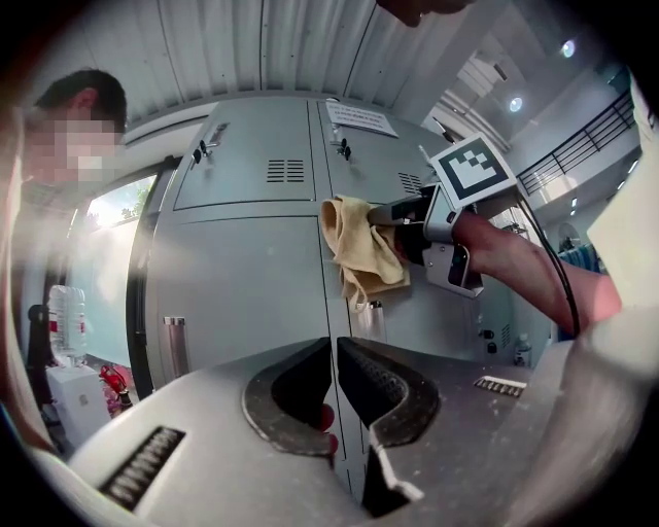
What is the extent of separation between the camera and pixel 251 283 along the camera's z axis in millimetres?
196

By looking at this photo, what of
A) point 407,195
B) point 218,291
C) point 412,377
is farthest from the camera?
point 407,195

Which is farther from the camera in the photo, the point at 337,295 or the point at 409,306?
the point at 409,306

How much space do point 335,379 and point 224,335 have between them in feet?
0.525

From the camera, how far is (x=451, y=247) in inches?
5.25

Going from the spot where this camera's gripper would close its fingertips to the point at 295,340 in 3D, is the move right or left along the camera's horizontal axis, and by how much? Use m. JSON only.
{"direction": "left", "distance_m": 0.055}

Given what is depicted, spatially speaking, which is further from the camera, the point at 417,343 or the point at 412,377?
the point at 417,343

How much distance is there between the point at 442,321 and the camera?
245 mm

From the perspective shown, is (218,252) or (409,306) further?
(409,306)

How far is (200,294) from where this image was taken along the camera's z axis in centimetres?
17.5

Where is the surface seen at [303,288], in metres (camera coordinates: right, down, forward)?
(-0.038, 0.035, 0.210)

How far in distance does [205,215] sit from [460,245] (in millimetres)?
342

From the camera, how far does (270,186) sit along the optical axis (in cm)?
24.0

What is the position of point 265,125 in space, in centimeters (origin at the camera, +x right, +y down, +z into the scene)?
(-15.6, -33.0, 28.1)

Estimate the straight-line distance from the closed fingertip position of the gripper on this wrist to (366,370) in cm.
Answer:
4.0

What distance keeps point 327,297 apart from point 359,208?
5.56 inches

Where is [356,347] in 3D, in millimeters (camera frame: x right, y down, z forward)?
(16, 51, 86)

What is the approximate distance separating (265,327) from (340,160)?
0.336 meters

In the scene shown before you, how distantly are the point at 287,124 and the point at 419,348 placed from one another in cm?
55.1

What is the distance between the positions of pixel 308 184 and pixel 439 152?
1.746 feet

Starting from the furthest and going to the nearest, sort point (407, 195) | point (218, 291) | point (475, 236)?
point (407, 195) > point (218, 291) > point (475, 236)

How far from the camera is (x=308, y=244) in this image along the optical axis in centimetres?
22.8

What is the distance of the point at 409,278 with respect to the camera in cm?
24.4

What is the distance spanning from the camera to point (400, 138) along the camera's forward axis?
1.243 feet

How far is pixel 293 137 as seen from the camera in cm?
28.5

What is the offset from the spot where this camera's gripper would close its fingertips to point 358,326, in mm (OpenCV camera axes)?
(32, 38, 102)

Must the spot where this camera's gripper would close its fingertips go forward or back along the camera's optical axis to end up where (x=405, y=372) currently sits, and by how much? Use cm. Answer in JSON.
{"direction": "back", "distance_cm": 5.4}
